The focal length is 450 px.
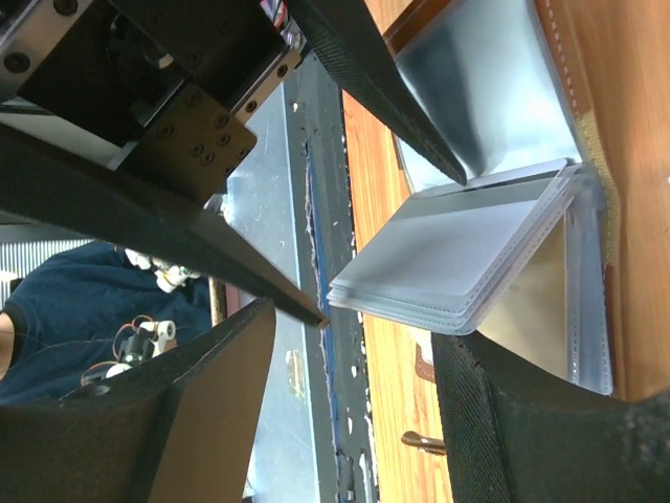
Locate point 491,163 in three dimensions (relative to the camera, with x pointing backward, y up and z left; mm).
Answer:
(-151, 30, -54)

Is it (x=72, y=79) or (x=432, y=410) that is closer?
(x=72, y=79)

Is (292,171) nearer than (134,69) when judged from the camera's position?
No

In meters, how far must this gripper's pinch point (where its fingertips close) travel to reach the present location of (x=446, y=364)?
0.046

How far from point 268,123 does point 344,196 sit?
21.4 cm

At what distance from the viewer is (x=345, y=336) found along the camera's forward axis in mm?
321

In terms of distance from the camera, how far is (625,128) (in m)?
0.118

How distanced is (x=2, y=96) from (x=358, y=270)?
0.386 ft

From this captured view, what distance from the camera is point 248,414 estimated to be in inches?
4.65

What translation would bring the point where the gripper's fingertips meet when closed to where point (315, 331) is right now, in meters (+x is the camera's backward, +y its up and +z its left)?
(-0.227, -0.048, 0.020)

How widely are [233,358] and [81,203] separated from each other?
0.066 m

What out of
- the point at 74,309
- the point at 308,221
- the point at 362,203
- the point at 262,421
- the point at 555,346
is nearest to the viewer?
the point at 555,346

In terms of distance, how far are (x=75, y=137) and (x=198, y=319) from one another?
101.1cm

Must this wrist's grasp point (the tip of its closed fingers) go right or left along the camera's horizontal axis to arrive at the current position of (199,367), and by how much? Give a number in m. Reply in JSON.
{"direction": "left", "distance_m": 0.031}

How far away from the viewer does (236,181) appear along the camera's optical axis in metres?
0.695

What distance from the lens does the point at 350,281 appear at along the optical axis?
16.5cm

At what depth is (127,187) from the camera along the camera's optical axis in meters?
0.142

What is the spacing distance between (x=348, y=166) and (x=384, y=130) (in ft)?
0.185

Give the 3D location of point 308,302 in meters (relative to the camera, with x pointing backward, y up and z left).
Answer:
(-0.172, -0.019, 0.010)

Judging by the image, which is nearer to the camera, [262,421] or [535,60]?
[535,60]

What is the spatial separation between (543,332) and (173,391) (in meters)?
0.103

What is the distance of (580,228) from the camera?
0.397 ft

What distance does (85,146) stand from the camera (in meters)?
0.148

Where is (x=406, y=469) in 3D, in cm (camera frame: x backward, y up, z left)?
(-24.9, -12.2, -4.0)

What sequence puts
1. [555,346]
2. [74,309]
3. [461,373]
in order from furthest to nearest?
[74,309]
[555,346]
[461,373]

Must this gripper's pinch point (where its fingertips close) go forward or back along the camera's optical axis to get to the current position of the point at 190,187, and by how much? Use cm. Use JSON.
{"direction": "forward", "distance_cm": 3.7}

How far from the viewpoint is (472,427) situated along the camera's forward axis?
8.4 cm
